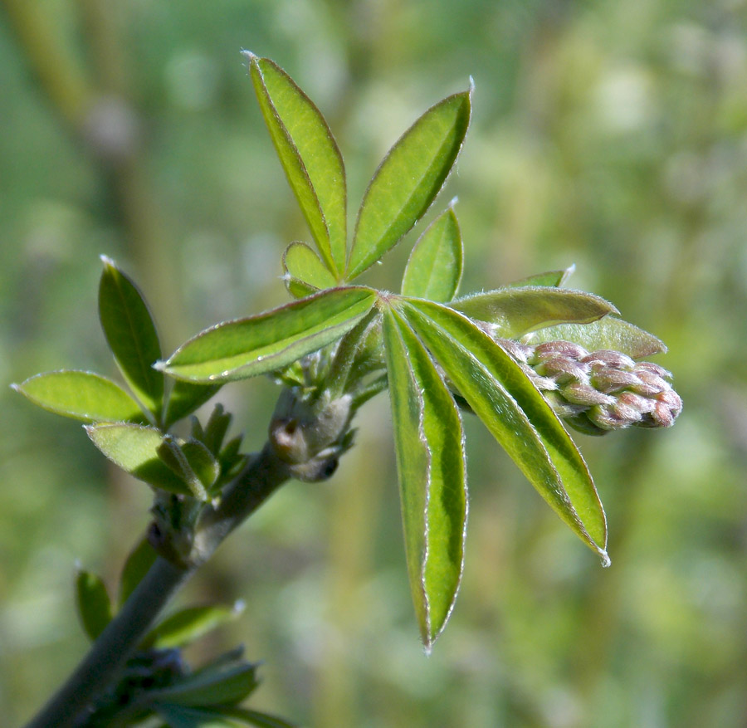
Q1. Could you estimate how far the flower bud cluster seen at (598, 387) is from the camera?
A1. around 4.5 inches

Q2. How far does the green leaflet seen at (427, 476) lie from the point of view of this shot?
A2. around 4.1 inches

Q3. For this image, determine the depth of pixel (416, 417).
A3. around 4.2 inches

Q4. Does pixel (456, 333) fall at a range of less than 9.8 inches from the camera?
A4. yes

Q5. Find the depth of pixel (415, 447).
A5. around 4.2 inches

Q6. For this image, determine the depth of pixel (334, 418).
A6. around 4.5 inches

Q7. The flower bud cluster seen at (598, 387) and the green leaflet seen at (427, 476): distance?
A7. around 0.8 inches

